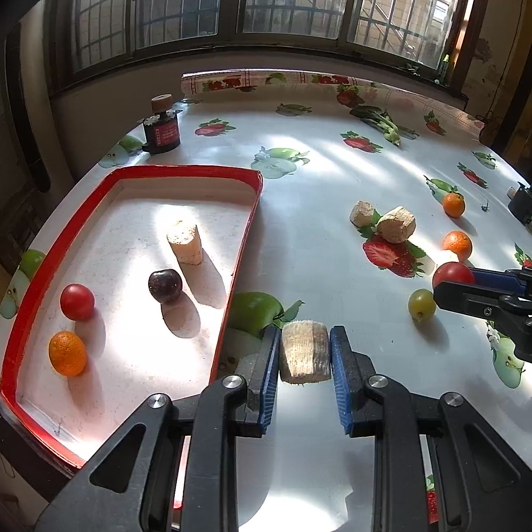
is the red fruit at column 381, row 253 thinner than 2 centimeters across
no
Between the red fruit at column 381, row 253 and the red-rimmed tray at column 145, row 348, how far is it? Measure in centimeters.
I'd say 23.0 centimeters.
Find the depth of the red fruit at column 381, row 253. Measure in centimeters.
About 24.8 centimeters.
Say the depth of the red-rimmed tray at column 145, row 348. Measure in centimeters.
The camera is 15.4 centimeters from the red-rimmed tray at column 145, row 348.
